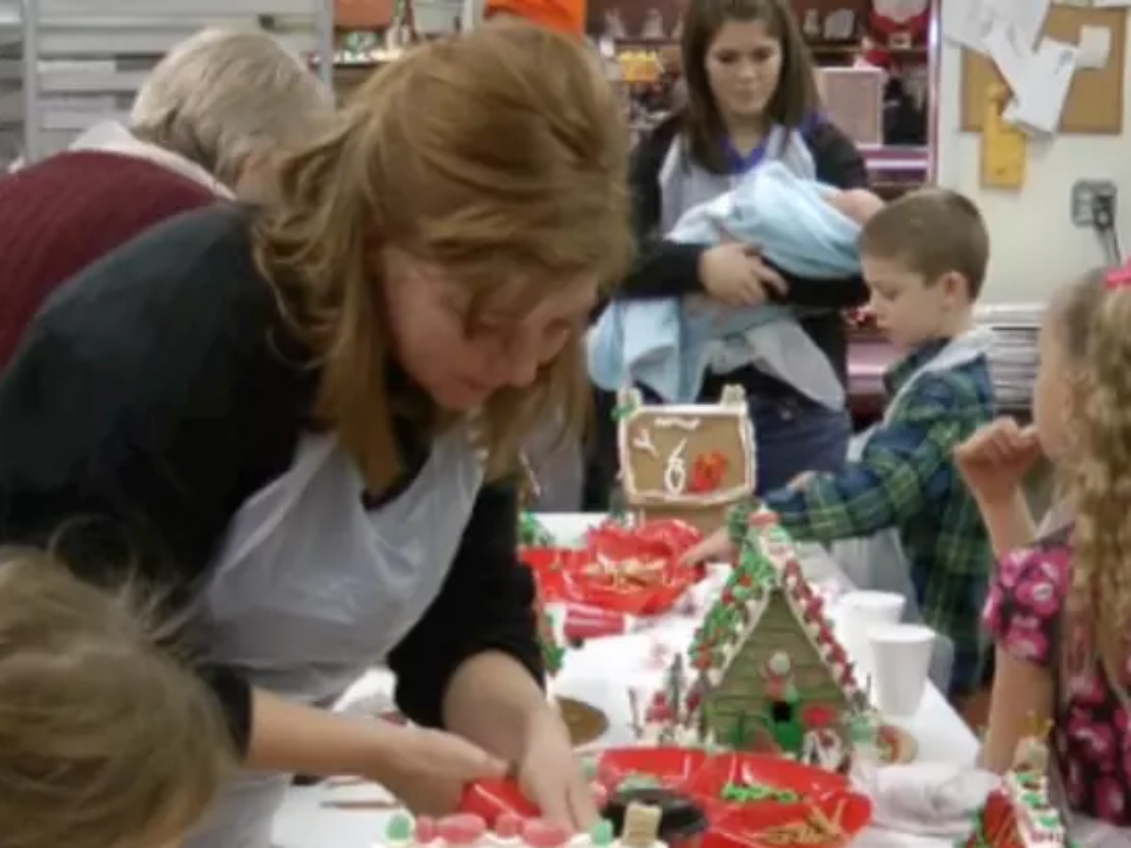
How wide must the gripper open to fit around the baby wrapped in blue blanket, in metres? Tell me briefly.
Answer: 0.30 m
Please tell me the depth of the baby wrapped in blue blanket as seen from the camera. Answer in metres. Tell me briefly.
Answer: Roughly 4.01 m from the viewpoint.
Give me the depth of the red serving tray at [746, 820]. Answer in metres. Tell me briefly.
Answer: Roughly 2.55 m.
